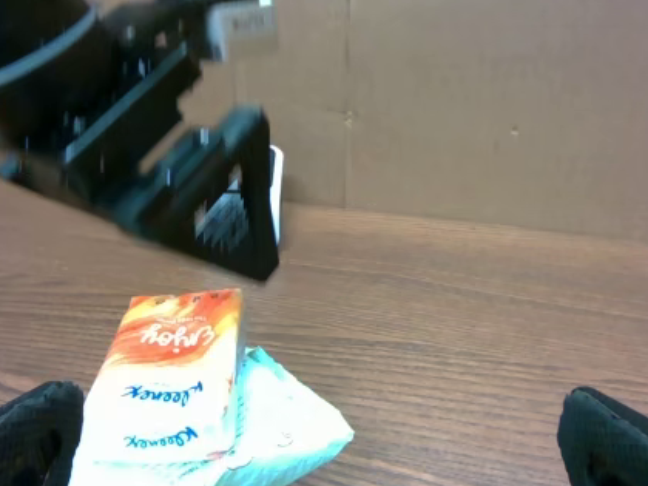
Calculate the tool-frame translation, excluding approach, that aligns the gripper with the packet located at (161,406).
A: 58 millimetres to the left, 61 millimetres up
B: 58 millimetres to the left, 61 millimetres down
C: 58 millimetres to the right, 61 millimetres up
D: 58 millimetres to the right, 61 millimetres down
B
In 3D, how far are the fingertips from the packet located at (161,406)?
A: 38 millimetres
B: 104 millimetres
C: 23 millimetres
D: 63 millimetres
B
